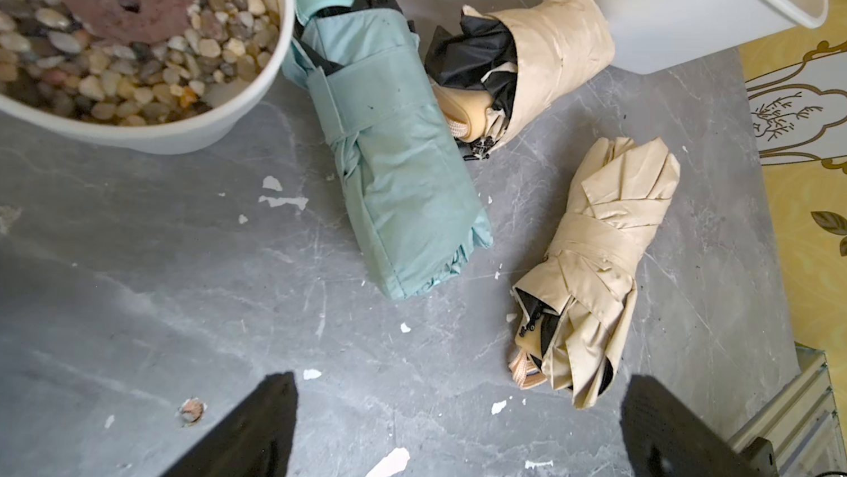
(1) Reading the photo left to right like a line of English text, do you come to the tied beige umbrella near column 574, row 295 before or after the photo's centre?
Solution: after
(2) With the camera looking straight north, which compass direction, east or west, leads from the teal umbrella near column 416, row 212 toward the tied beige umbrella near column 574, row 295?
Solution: east
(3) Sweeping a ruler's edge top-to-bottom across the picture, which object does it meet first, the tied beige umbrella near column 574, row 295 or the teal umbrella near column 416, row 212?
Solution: the teal umbrella
